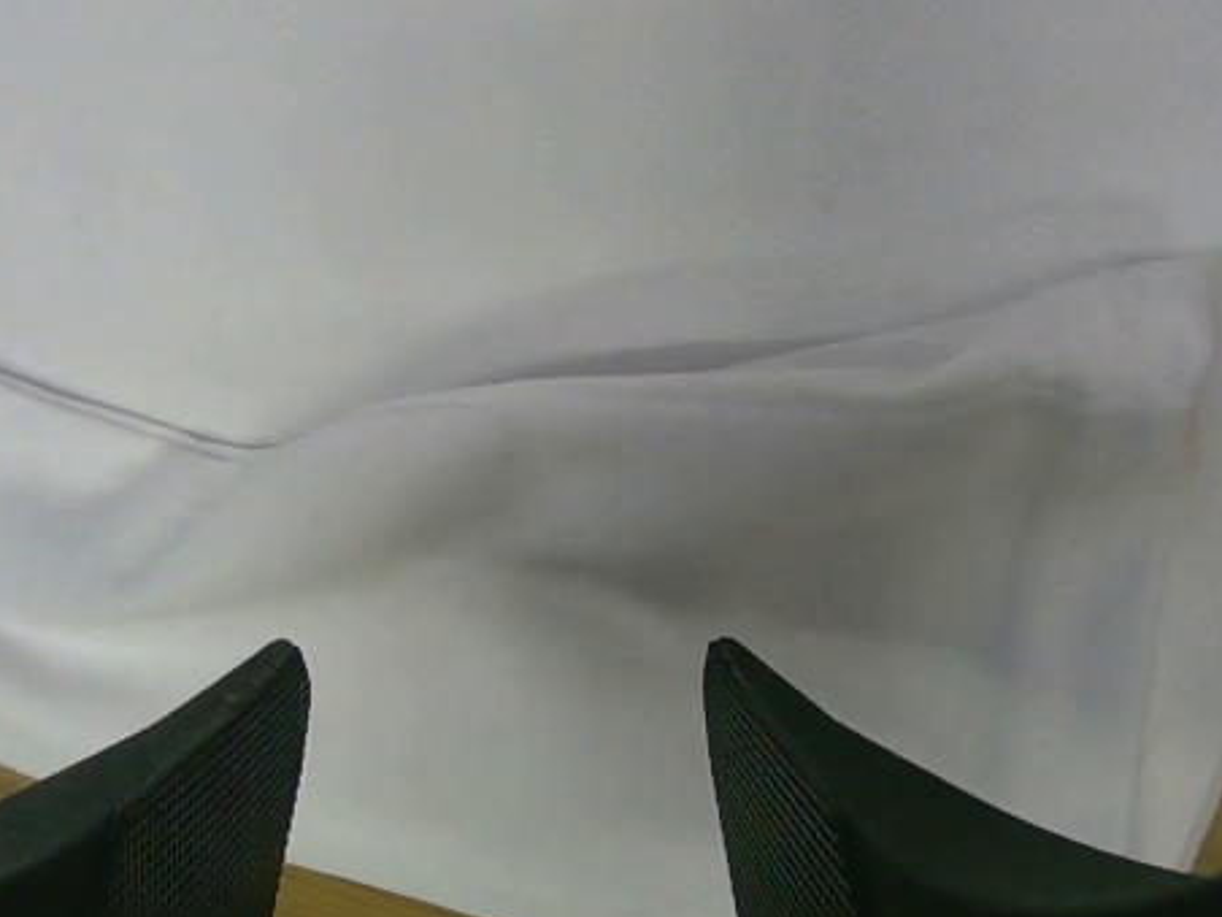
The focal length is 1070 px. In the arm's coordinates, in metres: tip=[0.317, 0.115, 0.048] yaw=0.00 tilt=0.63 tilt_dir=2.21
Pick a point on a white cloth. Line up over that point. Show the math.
White cloth: pixel (501, 285)
Going straight down, the gripper lands at: (584, 573)
Offset right in the picture ≈ -0.014 m
Offset up in the picture ≈ 0.046 m
Picture right, in the arm's axes = (cos(yaw), sin(yaw)) = (cos(0.00), sin(0.00)) = (1.000, 0.000)
Picture up, in the arm's axes = (-sin(yaw), cos(yaw)) = (0.000, 1.000)
Move = offset right * picture right + offset up * picture up = -0.014 * (1.000, 0.000) + 0.046 * (0.000, 1.000) = (-0.014, 0.046) m
New position = tip + move = (0.317, 0.115) + (-0.014, 0.046) = (0.303, 0.161) m
Length of the move = sqrt((-0.014)^2 + 0.046^2) = 0.048 m
Lined up to begin with (within 0.02 m)? 0.048 >= 0.02, so no
